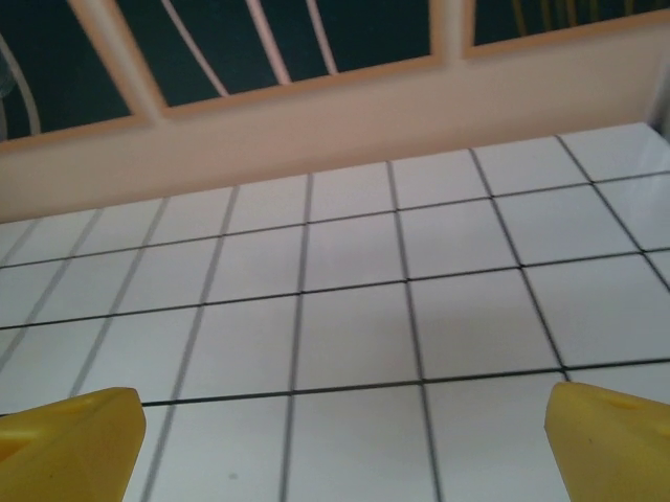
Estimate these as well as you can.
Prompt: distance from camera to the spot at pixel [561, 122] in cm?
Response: It's 49.3 cm away.

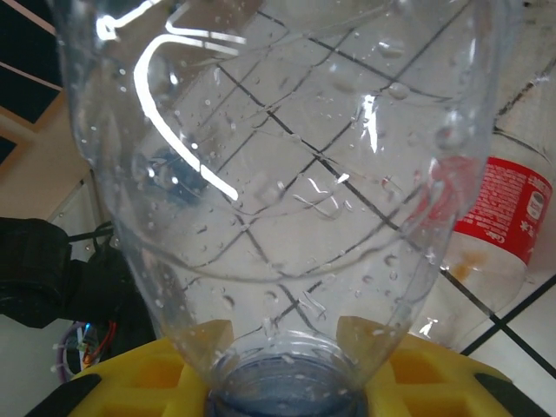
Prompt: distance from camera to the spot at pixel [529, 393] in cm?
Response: It's 18.0 cm away.

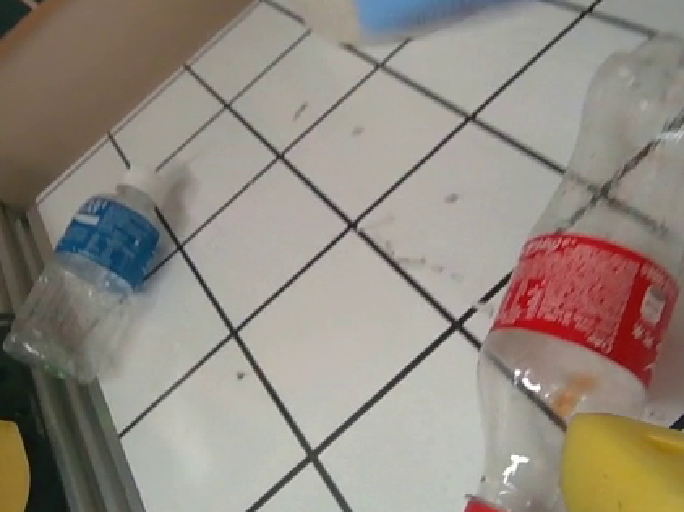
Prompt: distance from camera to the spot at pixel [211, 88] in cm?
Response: It's 56.2 cm away.

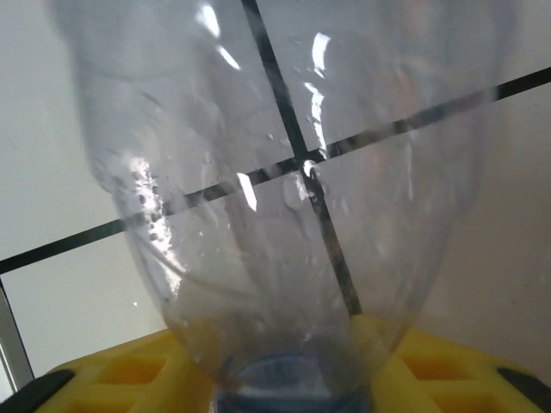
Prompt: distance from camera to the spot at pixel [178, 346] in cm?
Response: It's 7.6 cm away.

